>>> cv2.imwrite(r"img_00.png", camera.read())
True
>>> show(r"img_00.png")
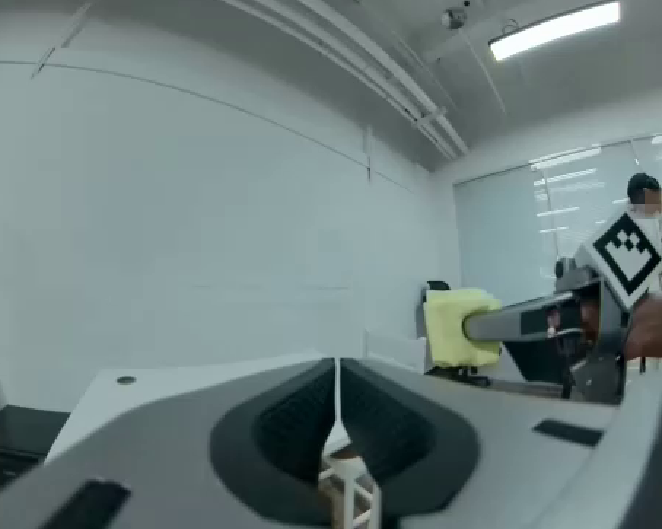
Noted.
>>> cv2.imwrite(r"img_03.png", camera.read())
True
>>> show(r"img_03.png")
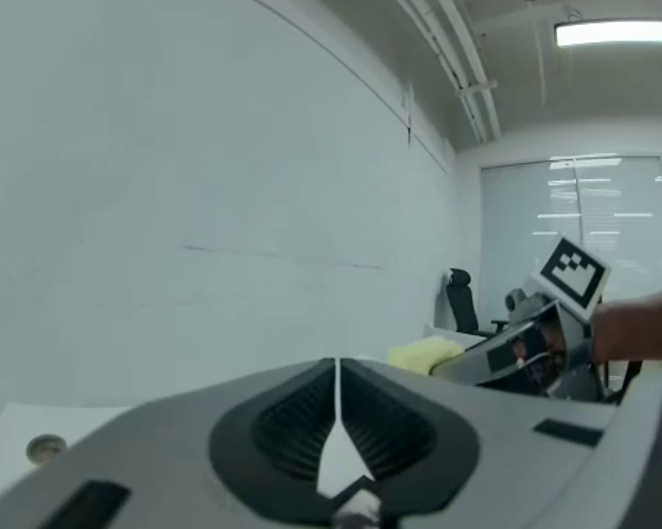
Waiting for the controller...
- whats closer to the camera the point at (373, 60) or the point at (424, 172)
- The point at (373, 60)
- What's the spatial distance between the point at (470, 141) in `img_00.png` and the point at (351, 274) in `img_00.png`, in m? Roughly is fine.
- 2.7 metres
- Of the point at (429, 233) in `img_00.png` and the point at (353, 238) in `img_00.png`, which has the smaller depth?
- The point at (353, 238) in `img_00.png`
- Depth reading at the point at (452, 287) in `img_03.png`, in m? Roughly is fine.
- 2.0 metres
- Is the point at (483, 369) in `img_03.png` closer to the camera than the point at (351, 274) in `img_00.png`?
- Yes
